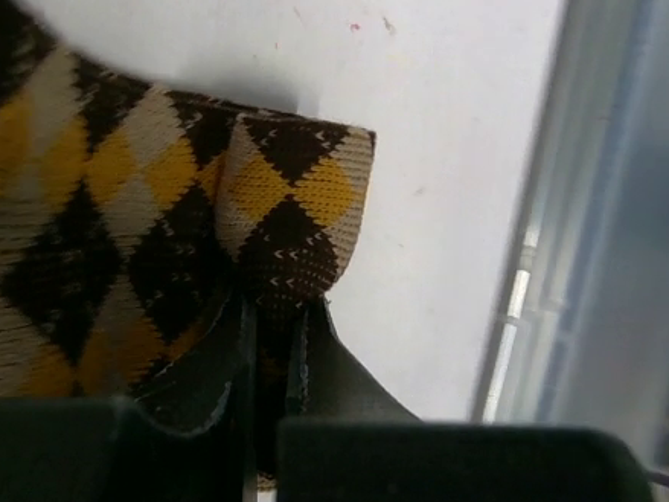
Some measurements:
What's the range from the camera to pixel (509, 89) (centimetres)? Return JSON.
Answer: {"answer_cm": 23.4}
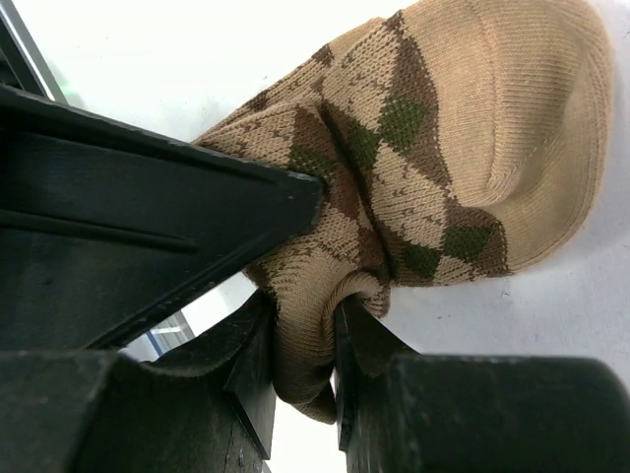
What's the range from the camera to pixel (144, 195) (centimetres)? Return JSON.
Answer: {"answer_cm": 8.9}
